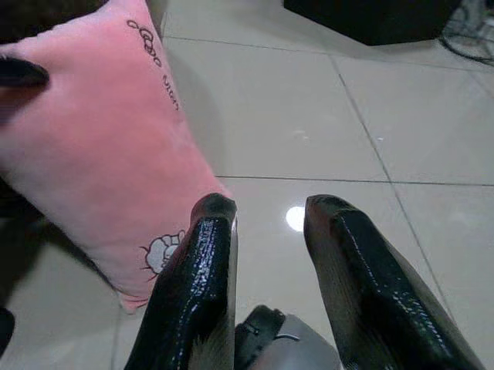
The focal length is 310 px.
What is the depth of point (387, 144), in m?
0.776
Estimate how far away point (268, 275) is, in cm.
51.3
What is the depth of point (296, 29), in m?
1.052
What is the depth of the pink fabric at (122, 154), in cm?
36.1
